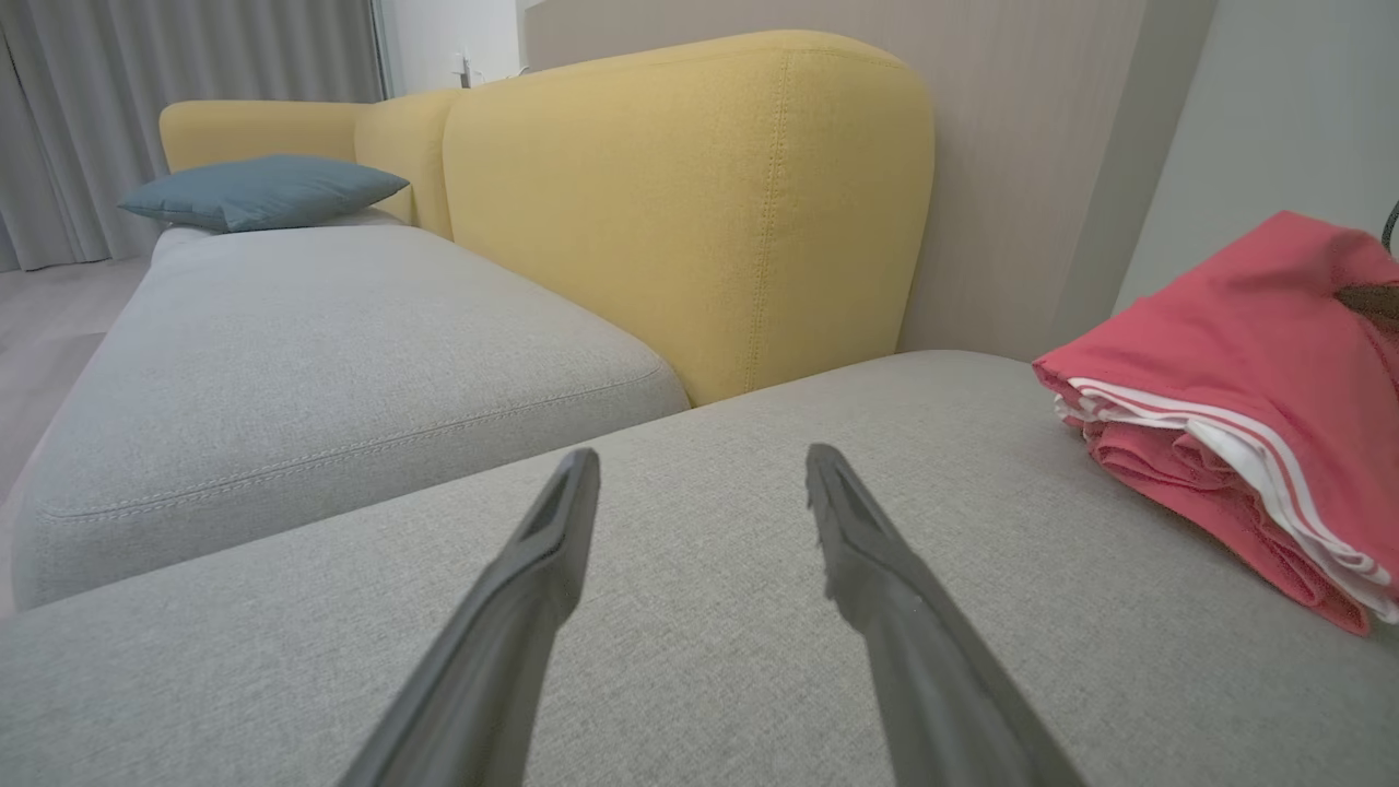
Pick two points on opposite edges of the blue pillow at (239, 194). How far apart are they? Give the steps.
Physical size ≈ 68.1 cm
Endpoints: (120, 203), (408, 182)
Apparent size = √((408 − 120)² + (203 − 182)²) = 289 px
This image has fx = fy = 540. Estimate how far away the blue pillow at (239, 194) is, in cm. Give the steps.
Depth = focal length × physical size / apparent size = 540 × 68.1 / 289 = 127.2 cm
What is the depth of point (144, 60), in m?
2.28
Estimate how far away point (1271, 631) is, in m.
0.23
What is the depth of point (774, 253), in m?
0.55
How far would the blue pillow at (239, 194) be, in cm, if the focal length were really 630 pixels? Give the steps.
Depth = focal length × physical size / apparent size = 630 × 68.1 / 289 = 148.5 cm
